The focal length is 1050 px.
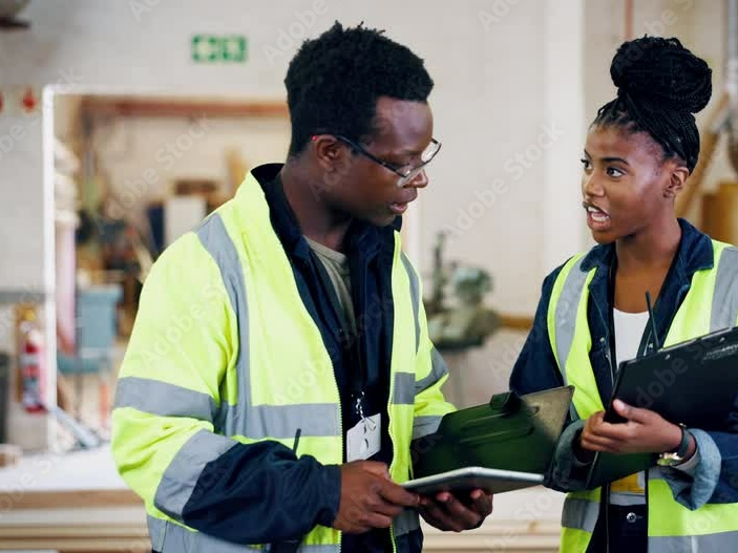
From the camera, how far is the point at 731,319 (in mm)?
1697

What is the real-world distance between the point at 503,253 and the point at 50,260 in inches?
114

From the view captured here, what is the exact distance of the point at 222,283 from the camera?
154 cm

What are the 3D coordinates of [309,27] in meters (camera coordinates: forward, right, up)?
(6.53, -0.37, 1.54)

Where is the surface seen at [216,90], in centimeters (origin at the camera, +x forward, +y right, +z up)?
(655, -94, 115)

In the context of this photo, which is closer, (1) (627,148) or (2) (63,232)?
(1) (627,148)

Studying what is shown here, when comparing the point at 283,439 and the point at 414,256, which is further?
the point at 414,256

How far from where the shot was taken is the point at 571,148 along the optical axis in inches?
223

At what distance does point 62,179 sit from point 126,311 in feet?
14.5

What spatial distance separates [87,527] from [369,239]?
2.06m

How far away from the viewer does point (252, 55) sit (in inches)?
257

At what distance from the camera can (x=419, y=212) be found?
21.8ft

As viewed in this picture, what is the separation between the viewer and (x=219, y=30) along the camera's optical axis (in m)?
6.54

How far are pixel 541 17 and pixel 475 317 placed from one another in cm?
198

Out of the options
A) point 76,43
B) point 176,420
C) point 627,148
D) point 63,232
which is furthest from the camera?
point 63,232

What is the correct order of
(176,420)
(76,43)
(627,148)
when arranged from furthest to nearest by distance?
(76,43) → (627,148) → (176,420)

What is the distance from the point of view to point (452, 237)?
6640mm

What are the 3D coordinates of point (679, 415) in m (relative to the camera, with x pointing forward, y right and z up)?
(1.58, 0.48, -0.21)

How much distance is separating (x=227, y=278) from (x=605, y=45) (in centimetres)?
434

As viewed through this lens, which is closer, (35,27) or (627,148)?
(627,148)

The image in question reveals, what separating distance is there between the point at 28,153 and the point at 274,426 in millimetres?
5597

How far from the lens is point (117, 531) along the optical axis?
10.8 feet

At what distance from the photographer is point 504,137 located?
21.6 ft
